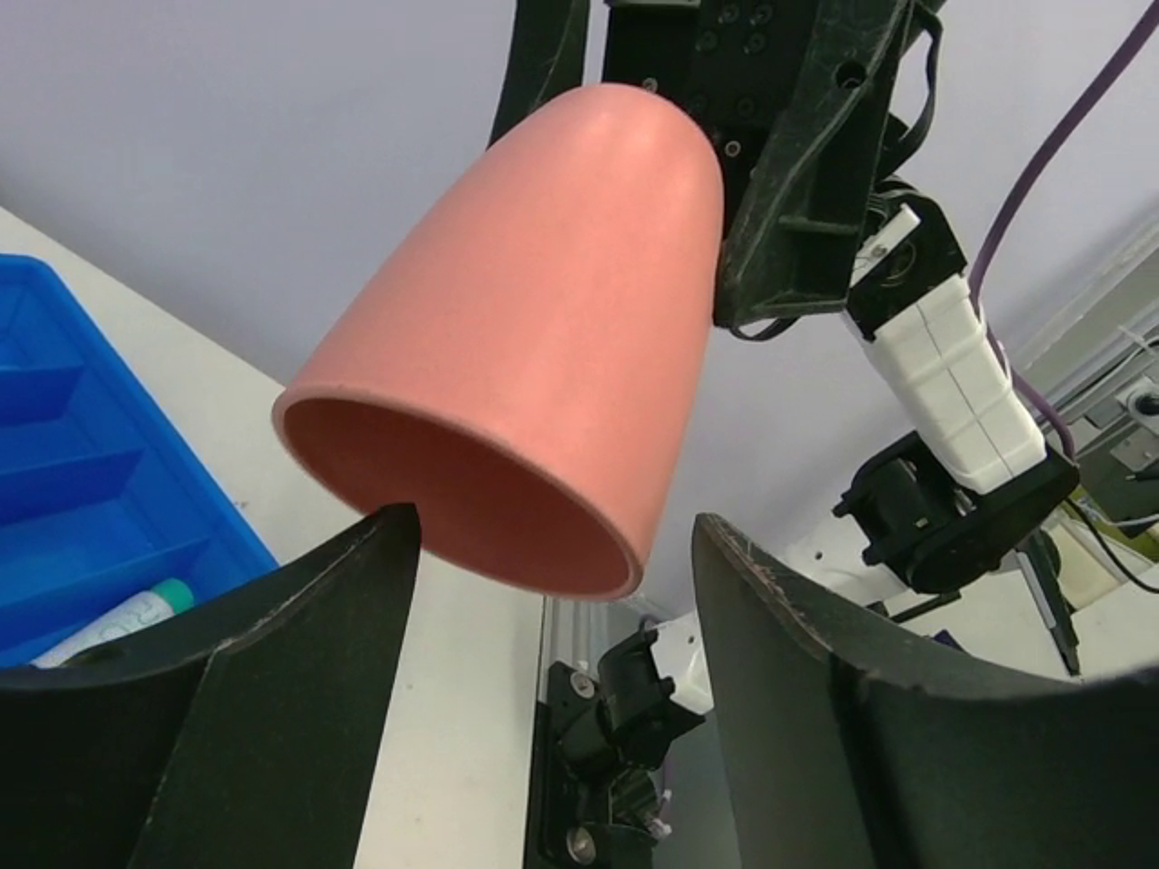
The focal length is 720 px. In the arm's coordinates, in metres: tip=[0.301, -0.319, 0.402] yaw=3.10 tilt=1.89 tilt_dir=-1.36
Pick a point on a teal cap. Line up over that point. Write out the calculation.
Teal cap: at (174, 592)
Going straight down, the gripper lands at: (551, 524)
Gap right in the picture ≈ -0.074 m
Gap up in the picture ≈ 0.240 m, ignoring height (the point only appears below the landing spot because of the viewpoint)
Picture right, in the arm's axes = (cos(yaw), sin(yaw)) = (cos(3.10), sin(3.10)) = (-0.999, 0.042)
Picture up, in the arm's axes = (-sin(yaw), cos(yaw)) = (-0.042, -0.999)
Move = gap right × picture right + gap up × picture up = -0.074 × (-0.999, 0.042) + 0.240 × (-0.042, -0.999) = (0.064, -0.243) m
Goal = tip + move = (0.301, -0.319) + (0.064, -0.243) = (0.365, -0.562) m
Length of the move = √(0.064² + (-0.243)²) = 0.251 m
Lined up before moving (within 0.02 m)? 0.251 ≥ 0.02, so no
